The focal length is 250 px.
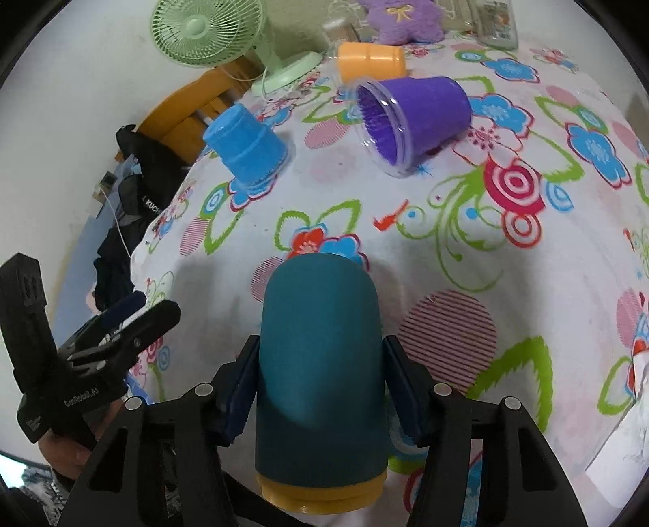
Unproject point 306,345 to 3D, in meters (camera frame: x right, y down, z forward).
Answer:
(-0.006, 0.024, 0.088)

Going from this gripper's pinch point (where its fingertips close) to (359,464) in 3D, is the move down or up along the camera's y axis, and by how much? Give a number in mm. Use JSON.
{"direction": "down", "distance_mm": 31}

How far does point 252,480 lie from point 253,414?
0.056m

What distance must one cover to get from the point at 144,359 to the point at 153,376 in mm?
37

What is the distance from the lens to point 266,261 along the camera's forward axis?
202 mm

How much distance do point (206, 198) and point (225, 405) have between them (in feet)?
1.001

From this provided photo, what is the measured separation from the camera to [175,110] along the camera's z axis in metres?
0.581

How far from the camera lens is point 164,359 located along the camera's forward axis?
0.729ft

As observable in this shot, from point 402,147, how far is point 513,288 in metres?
0.108

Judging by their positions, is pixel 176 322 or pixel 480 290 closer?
pixel 480 290

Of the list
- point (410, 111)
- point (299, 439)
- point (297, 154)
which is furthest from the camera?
point (297, 154)

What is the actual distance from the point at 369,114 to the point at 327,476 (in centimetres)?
23.5

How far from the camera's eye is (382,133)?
7.24 inches

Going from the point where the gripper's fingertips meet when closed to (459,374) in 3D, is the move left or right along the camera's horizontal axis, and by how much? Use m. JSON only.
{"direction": "right", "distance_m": 0.071}

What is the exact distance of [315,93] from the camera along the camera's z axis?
295 millimetres

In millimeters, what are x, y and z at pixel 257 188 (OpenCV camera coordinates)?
(-68, -93, 246)

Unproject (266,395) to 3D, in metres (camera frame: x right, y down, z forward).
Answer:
(-0.022, 0.046, 0.088)

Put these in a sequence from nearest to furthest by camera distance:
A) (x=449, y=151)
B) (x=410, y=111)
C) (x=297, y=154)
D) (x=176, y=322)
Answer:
1. (x=410, y=111)
2. (x=176, y=322)
3. (x=449, y=151)
4. (x=297, y=154)

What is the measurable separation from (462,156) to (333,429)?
197mm

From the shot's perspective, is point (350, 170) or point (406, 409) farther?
point (350, 170)

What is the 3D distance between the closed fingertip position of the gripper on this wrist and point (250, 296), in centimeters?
9.2

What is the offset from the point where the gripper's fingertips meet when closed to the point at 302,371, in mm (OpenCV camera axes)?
(-8, -3, -45)

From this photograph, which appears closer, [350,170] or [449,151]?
[449,151]

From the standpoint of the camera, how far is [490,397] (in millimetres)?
97

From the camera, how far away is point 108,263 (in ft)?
2.616

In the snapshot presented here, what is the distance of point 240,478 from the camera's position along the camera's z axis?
13.6 centimetres

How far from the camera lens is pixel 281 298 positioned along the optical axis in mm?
103
